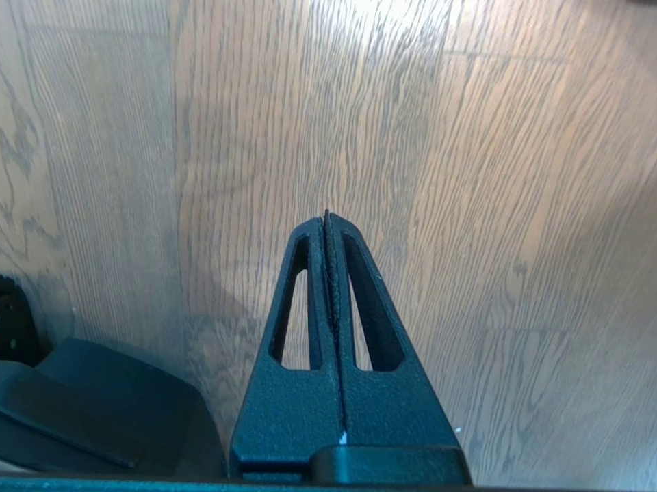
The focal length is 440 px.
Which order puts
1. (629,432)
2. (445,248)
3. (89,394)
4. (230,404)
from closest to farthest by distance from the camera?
(89,394) → (445,248) → (230,404) → (629,432)

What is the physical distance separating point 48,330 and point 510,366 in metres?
0.602

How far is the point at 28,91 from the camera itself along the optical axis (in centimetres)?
39.3

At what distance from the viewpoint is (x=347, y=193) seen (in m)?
0.475

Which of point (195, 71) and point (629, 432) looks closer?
point (195, 71)

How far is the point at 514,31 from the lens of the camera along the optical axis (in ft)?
1.386

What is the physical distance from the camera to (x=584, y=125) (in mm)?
469

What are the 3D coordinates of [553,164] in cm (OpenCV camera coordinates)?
(23.5, -8.7, 48.5)

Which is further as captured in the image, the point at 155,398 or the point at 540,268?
the point at 540,268

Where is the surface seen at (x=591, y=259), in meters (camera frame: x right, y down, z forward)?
(0.307, 0.016, 0.543)

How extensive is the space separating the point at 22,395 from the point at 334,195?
333 mm

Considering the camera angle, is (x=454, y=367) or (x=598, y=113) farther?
(x=454, y=367)

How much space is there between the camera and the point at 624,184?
1.651ft

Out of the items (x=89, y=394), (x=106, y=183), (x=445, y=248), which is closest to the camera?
(x=89, y=394)

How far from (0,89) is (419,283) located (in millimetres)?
488

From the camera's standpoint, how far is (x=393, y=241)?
50.7cm

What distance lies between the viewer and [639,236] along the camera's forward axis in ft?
1.753

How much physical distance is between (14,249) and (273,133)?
0.322 meters

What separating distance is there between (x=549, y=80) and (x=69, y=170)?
0.491 m

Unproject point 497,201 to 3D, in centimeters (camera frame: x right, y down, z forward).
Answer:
(18.2, -4.9, 49.8)

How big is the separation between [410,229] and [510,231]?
11.5 cm

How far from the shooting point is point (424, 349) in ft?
1.911

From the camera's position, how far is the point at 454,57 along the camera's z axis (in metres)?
0.425
